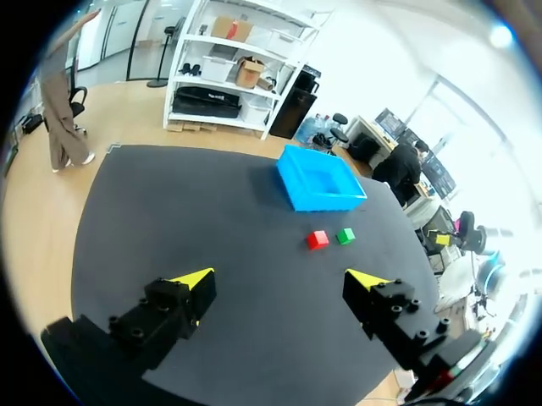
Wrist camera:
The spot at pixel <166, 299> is 18.9 centimeters above the tabletop.
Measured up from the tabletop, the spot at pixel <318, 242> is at 2.6 centimeters.
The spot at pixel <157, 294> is 18.8 centimeters above the tabletop.
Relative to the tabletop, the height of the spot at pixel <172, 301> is 19.1 centimeters.
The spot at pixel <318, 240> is 2.6 centimeters above the tabletop.
